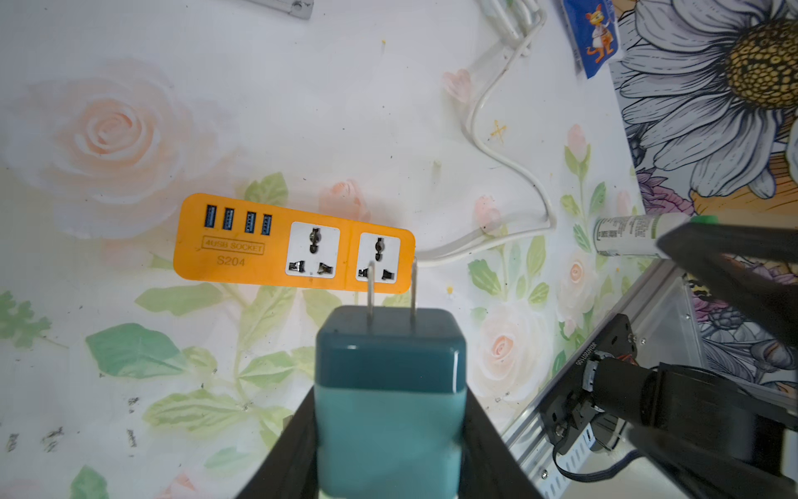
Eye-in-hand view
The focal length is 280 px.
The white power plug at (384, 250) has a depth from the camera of twenty-two centimetres.
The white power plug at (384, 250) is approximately three centimetres in width.
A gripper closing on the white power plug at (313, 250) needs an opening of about three centimetres.
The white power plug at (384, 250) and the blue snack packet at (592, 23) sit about thirty-nine centimetres from each other.
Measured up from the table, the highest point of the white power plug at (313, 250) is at three centimetres.
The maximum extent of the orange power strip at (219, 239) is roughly sixteen centimetres.
